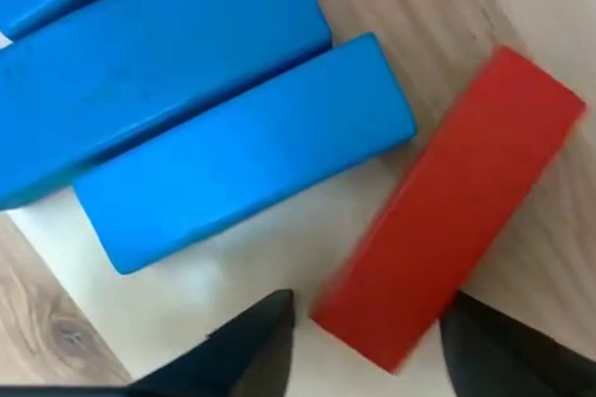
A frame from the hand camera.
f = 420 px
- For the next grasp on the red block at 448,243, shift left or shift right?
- That's right.
